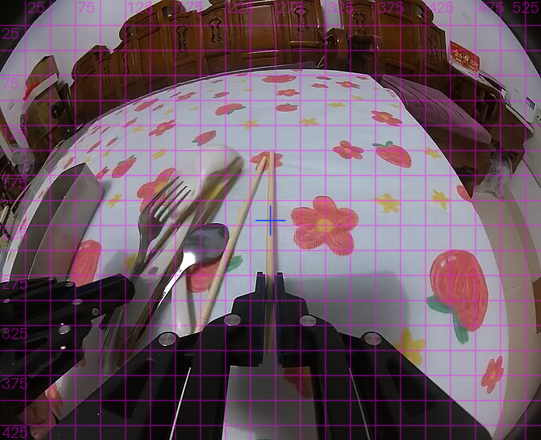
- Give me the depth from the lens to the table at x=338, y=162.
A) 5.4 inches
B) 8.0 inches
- B
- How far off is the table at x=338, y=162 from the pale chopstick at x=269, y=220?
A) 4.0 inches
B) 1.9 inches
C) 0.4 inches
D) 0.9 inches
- A
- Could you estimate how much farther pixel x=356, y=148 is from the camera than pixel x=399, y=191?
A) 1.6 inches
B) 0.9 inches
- A
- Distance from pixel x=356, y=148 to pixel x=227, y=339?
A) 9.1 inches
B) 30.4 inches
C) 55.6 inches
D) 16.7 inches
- A
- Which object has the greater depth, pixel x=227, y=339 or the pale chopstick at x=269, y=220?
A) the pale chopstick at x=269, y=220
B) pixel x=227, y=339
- A
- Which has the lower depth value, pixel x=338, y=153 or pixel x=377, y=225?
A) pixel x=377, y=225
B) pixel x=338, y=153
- A
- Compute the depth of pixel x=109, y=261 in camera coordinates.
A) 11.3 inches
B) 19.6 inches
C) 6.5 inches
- C
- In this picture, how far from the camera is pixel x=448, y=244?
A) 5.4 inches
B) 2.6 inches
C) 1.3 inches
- A
